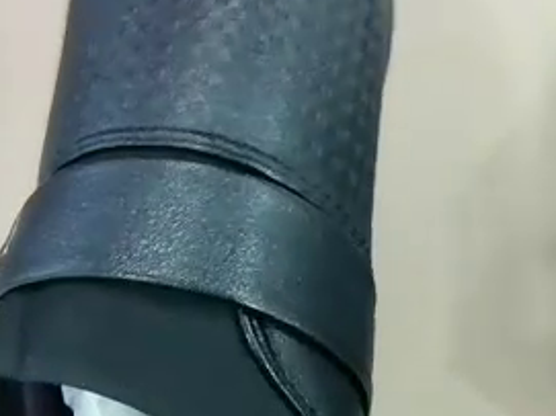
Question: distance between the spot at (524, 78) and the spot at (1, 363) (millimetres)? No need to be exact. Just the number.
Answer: 379

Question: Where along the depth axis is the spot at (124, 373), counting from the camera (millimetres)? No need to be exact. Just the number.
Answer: 95

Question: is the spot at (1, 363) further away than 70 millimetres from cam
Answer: yep

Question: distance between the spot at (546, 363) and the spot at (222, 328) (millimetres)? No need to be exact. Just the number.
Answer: 344

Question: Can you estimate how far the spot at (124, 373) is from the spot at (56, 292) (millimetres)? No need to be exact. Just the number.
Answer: 16

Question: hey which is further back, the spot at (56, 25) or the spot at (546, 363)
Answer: spot at (56, 25)

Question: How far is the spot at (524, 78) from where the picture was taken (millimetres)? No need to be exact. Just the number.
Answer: 418

